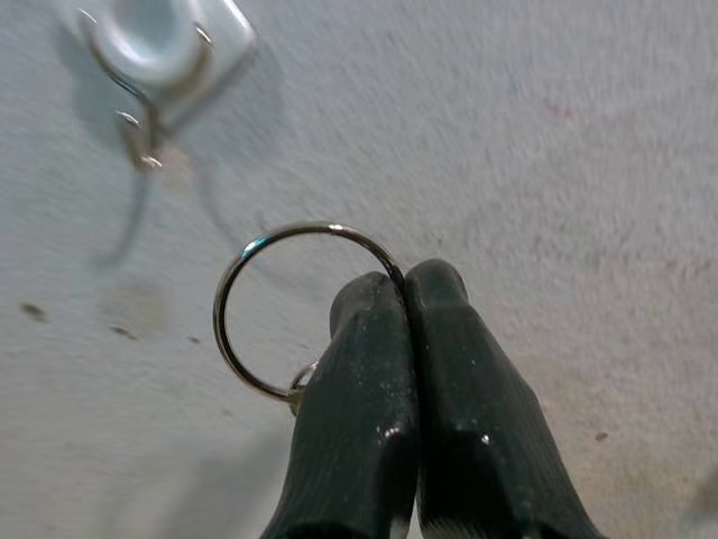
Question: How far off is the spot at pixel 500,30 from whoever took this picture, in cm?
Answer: Maybe 10.5 cm.

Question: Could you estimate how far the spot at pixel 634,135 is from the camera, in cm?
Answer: Estimated at 10.9 cm.

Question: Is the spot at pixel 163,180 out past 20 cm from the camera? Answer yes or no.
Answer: no

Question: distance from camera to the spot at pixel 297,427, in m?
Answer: The spot at pixel 297,427 sits about 0.060 m away.

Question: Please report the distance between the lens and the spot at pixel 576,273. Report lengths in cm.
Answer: Close to 12.4 cm.

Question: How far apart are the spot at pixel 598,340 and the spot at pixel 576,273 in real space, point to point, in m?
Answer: About 0.023 m apart.

